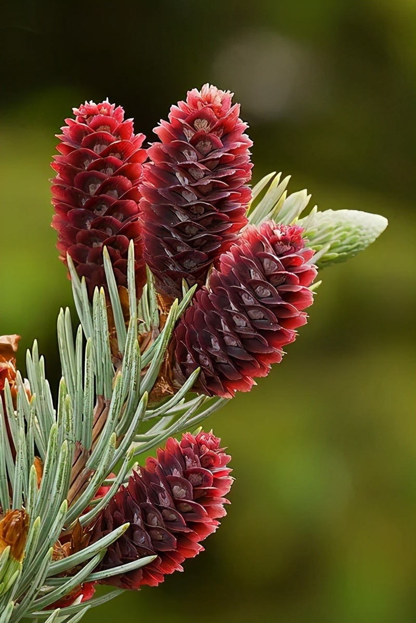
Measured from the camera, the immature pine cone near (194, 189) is 17.3 centimetres away.
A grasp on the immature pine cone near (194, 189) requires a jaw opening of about 2.0 centimetres.
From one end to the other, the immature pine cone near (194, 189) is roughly 4.0 centimetres.
